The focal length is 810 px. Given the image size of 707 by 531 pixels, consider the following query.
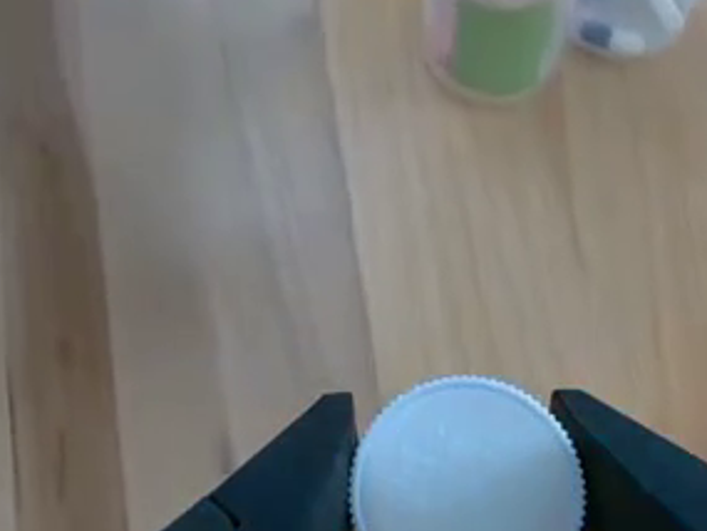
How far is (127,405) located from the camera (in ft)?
1.063

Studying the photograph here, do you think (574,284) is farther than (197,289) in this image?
No

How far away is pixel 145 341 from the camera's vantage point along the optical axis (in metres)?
0.333

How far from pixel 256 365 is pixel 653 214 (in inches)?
7.43

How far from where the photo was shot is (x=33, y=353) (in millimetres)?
336

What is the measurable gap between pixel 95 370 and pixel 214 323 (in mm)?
52

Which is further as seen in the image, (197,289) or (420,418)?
(197,289)

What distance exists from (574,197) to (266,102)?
0.712ft

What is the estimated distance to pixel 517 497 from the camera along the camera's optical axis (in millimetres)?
85

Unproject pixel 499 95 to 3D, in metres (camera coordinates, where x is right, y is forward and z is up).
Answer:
(0.035, 0.190, 0.040)

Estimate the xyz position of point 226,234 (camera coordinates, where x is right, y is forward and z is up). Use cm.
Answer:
(-5.4, 34.8, 1.3)

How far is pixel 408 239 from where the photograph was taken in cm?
18.2

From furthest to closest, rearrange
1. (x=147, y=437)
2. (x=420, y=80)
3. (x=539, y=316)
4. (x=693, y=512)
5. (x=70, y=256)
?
(x=70, y=256) > (x=147, y=437) > (x=420, y=80) > (x=539, y=316) > (x=693, y=512)

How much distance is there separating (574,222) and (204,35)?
0.260 meters

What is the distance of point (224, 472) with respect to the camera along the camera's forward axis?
0.310 m

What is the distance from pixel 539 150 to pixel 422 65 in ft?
0.119

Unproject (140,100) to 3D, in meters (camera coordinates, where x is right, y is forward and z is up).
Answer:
(-0.098, 0.377, 0.076)

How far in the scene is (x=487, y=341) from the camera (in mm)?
172

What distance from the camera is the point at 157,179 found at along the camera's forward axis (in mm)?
362

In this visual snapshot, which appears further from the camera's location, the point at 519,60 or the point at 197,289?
the point at 197,289

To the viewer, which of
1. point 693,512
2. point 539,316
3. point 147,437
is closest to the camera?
point 693,512

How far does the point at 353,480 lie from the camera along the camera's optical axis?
87mm

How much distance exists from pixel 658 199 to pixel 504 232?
36mm
